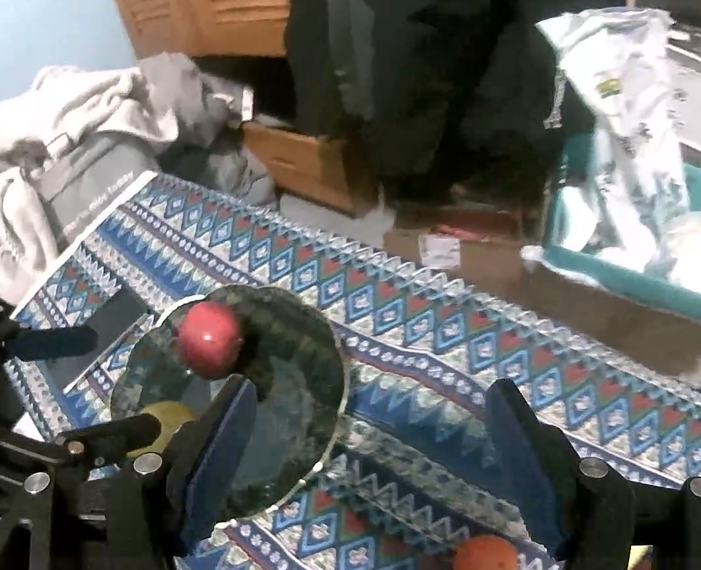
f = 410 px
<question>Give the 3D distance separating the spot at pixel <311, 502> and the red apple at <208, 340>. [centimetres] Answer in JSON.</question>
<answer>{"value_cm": 17.1}</answer>
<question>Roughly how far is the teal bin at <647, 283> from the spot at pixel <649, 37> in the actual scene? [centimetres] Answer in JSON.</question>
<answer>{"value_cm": 33.9}</answer>
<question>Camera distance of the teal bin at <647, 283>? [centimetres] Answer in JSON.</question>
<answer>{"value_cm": 39.8}</answer>
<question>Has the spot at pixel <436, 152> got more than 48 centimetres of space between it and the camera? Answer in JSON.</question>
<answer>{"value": true}</answer>
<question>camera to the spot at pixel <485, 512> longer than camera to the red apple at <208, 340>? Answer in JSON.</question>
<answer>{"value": false}</answer>
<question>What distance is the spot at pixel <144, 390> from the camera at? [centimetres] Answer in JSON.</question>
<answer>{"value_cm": 38.0}</answer>
